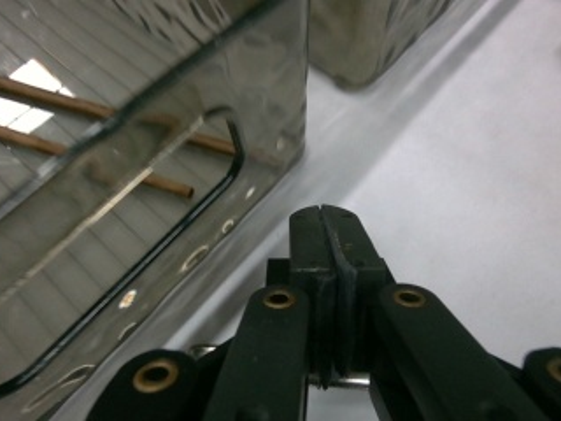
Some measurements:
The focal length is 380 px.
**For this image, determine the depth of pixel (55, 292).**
Roughly 13.2 cm.

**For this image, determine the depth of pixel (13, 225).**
Roughly 6.1 cm.

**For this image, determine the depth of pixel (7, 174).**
Roughly 15.2 cm.

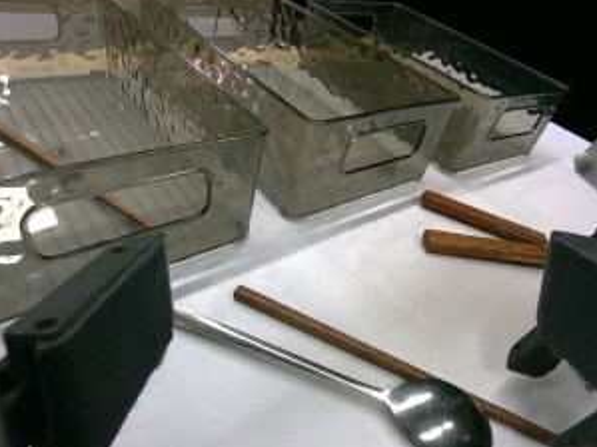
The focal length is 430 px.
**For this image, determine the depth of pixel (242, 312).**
Roughly 23.0 cm.

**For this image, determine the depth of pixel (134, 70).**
Roughly 35.3 cm.

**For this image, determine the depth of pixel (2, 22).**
Roughly 34.9 cm.

